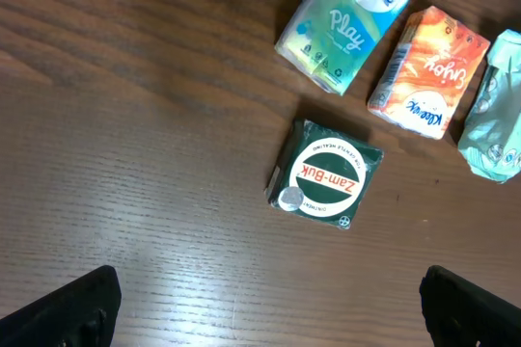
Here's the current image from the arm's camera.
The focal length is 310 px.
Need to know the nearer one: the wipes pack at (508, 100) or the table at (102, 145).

table

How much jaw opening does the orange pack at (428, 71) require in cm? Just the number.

5.4

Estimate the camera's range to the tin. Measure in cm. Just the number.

20.7

